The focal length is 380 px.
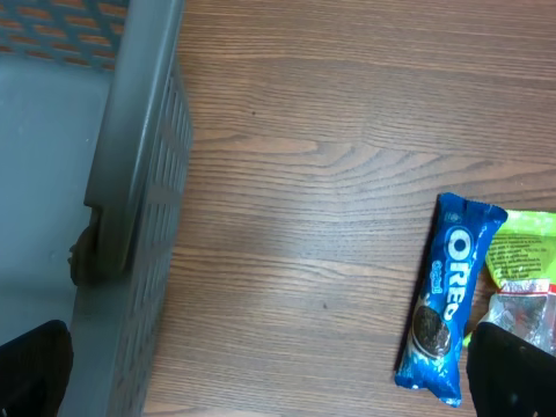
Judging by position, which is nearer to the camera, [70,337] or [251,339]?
[70,337]

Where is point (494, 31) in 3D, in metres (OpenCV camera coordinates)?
(0.233, -0.191, 0.412)

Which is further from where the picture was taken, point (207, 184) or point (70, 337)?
point (207, 184)

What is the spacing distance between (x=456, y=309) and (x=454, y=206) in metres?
0.10

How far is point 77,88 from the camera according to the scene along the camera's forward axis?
378 mm

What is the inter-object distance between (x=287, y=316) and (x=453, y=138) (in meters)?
0.26

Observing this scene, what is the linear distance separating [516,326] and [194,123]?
0.37m

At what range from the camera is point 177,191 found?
1.106ft

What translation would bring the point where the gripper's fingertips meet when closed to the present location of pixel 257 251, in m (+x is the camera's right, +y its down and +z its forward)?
(-0.017, 0.011, 0.293)

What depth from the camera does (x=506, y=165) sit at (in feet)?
1.34

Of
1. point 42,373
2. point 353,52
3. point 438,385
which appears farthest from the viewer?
point 353,52

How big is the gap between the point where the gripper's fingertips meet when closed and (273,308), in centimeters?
30.0

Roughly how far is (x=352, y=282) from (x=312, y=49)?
9.76 inches

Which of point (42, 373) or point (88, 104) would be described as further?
point (88, 104)

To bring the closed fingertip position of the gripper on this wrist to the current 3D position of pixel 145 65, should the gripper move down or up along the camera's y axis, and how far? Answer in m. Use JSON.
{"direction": "up", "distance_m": 0.081}

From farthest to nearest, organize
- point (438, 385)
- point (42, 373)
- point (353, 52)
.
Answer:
point (353, 52) > point (438, 385) > point (42, 373)

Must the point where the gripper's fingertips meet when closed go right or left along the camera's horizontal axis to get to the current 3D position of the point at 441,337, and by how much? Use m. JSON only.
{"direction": "right", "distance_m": 0.159}

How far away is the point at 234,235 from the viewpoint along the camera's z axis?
38.6cm

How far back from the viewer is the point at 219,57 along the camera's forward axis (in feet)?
1.28

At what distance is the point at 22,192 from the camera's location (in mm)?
370

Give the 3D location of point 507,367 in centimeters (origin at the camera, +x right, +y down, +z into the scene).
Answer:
(4.5, 3.1, 7.5)

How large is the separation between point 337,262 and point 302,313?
6.4 centimetres

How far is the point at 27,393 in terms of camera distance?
7.7cm

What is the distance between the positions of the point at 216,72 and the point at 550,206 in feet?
1.26

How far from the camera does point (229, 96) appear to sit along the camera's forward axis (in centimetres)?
39.0

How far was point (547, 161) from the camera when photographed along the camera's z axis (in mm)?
411

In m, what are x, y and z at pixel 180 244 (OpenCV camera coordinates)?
(-0.101, 0.037, 0.382)
